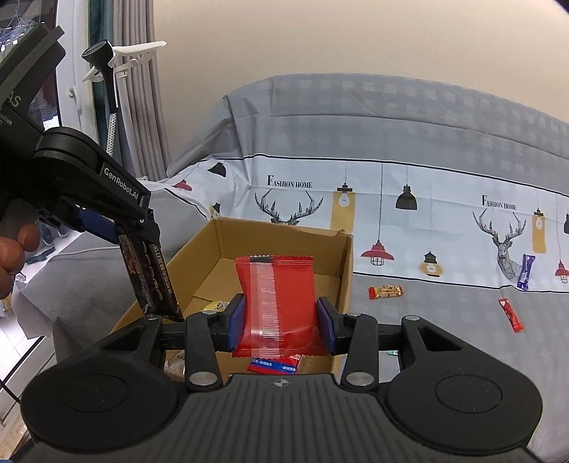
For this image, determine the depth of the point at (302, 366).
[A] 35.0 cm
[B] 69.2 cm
A

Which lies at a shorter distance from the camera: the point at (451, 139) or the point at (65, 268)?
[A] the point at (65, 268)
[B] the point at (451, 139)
A

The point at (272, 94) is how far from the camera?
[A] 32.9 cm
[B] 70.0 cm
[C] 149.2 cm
B

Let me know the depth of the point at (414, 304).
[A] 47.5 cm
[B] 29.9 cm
A

